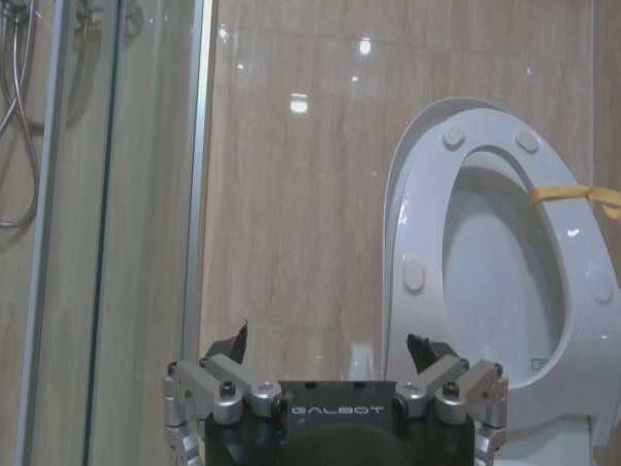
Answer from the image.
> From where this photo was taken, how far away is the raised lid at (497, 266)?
approximately 59.8 centimetres
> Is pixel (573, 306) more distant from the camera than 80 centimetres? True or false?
false
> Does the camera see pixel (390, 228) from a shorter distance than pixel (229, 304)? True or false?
true
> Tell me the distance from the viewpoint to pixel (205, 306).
approximately 81.5 centimetres
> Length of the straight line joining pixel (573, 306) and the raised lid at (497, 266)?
approximately 12.9 centimetres
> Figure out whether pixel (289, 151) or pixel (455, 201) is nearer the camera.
pixel (455, 201)
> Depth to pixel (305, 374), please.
approximately 82.8 centimetres
